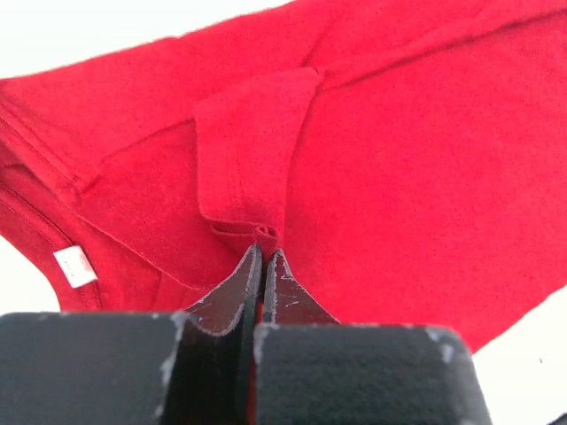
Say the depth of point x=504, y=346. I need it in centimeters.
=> I'd say 37.1 cm.
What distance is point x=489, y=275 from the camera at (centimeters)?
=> Point x=489, y=275 sits about 36.4 cm away.
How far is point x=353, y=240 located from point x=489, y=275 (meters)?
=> About 0.171 m.
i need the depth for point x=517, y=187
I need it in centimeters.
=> Roughly 37.9 cm from the viewpoint.
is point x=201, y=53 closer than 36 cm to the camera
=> yes
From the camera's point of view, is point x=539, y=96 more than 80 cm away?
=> no
